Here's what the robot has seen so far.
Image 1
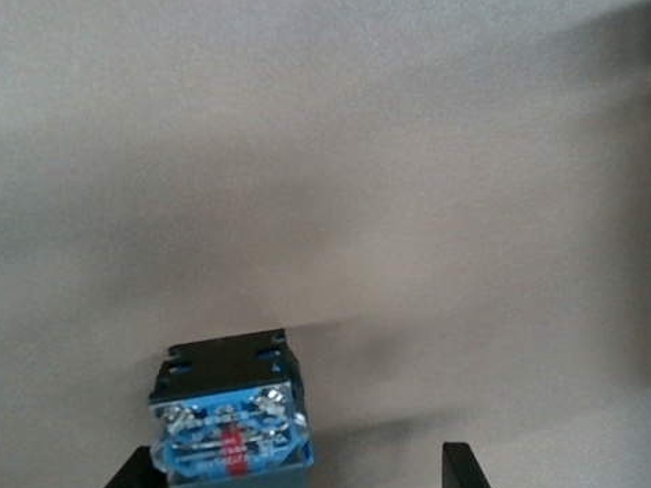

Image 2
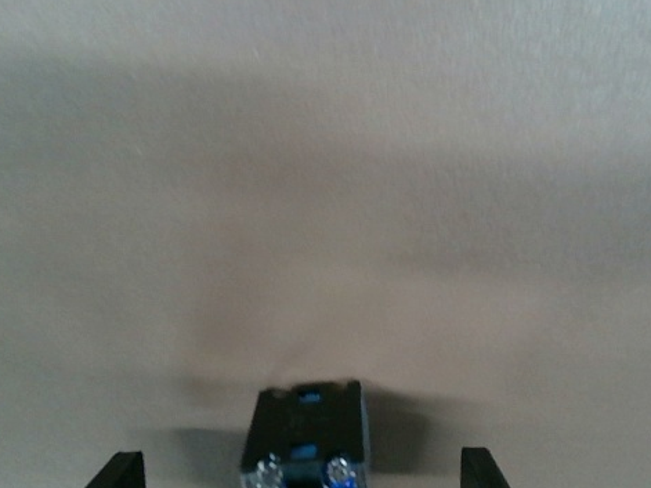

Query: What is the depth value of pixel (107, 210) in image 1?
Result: Approximately 5.3 in.
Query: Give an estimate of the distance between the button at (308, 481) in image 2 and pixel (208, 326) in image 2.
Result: Approximately 1.9 in.
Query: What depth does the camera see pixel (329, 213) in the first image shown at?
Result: Approximately 5.6 in.
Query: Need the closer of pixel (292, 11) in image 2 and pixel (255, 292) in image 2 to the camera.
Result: Pixel (292, 11) in image 2.
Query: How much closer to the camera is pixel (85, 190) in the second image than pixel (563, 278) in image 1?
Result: 0.9 in.
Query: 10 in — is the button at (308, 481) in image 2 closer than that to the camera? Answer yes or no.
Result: Yes.
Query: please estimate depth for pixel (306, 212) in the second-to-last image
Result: Approximately 5.5 in.
